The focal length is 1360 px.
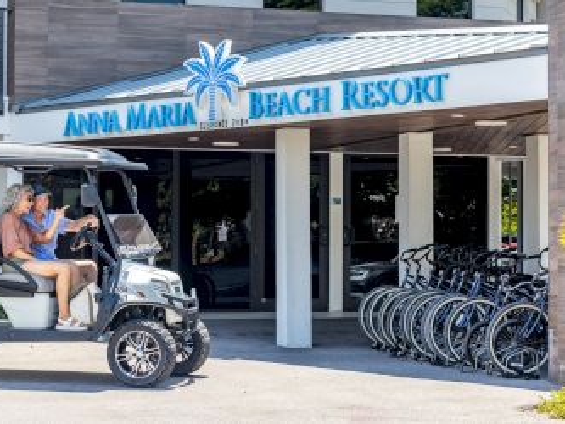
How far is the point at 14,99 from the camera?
1817 centimetres

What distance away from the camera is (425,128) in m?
16.4

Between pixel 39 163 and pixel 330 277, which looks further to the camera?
pixel 330 277

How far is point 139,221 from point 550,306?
372 centimetres

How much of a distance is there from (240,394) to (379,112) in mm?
3728

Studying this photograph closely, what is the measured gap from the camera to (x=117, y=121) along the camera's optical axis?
16.2 meters

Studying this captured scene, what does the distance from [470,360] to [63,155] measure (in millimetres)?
4343

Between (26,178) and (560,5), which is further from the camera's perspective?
(26,178)

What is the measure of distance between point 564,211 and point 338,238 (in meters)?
9.25

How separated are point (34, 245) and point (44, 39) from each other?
23.6 feet

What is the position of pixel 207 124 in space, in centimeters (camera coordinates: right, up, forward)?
(-84, 98, 1521)

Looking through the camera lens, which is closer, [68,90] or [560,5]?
[560,5]

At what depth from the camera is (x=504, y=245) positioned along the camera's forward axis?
22353 mm

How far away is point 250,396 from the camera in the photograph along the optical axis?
37.1 feet

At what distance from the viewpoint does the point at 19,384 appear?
11.9 meters

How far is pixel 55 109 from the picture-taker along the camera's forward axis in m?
17.1

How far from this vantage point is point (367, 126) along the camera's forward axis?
15787 millimetres

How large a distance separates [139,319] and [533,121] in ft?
19.6

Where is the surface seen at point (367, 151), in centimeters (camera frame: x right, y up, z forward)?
(131, 93, 2102)

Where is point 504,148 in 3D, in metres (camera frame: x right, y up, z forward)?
(3.36, 0.96, 20.72)

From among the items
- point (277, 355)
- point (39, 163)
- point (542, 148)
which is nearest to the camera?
point (39, 163)

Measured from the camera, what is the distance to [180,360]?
1222 cm

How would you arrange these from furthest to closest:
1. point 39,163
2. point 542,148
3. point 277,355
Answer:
point 542,148
point 277,355
point 39,163
